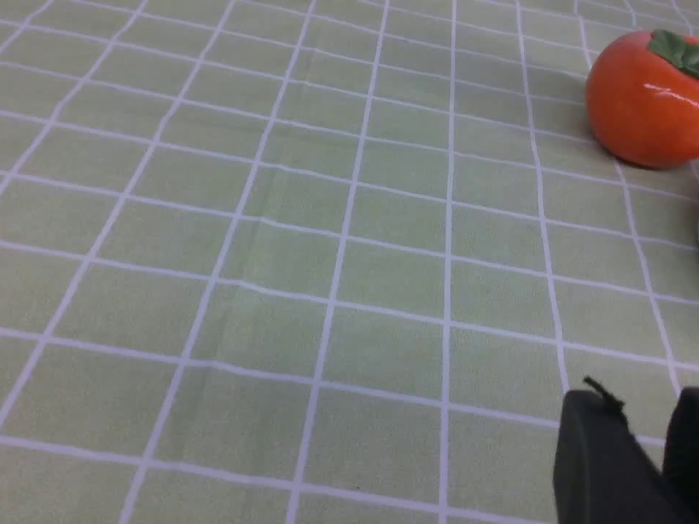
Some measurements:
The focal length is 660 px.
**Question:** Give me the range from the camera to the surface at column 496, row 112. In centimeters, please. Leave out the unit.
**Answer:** 36.0

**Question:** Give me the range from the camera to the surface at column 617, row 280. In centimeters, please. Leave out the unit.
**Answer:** 27.8

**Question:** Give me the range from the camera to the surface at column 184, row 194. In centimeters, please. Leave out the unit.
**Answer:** 27.8

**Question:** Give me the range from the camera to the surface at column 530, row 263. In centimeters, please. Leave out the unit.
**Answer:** 27.8

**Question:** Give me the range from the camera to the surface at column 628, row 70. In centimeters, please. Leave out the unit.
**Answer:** 31.3

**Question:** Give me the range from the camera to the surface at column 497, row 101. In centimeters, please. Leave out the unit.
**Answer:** 36.9

